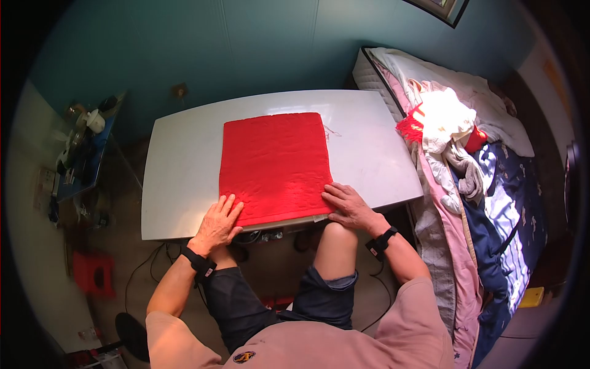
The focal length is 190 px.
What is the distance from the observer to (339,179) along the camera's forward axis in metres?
0.552

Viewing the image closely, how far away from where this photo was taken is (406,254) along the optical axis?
347mm

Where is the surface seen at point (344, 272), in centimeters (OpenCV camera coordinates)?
(14.0, 22.4, 45.2)

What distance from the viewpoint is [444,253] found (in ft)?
1.473

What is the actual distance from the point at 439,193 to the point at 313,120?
48.9 cm

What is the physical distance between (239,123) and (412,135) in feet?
1.929

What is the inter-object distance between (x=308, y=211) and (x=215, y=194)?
10.67 inches

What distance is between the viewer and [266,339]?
0.300 m

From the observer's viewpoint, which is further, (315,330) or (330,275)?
(330,275)

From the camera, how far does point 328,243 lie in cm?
48.0

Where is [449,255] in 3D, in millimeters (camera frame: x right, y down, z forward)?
(510, 220, 420)

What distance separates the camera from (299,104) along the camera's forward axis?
5.198 ft

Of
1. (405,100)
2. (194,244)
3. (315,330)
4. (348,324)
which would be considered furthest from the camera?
(405,100)

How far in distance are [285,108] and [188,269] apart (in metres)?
1.510

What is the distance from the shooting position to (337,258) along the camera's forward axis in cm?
46.0

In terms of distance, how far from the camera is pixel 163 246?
81.7 cm

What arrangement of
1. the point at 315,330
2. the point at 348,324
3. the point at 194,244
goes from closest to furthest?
the point at 315,330 → the point at 194,244 → the point at 348,324

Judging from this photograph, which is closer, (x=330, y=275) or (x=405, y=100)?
(x=330, y=275)

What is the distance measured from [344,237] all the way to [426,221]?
346mm

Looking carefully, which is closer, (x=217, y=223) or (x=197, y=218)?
(x=217, y=223)

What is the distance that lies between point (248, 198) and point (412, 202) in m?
0.601

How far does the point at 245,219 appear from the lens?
0.489 meters

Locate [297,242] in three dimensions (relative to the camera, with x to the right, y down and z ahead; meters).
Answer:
(0.026, 0.262, 0.877)
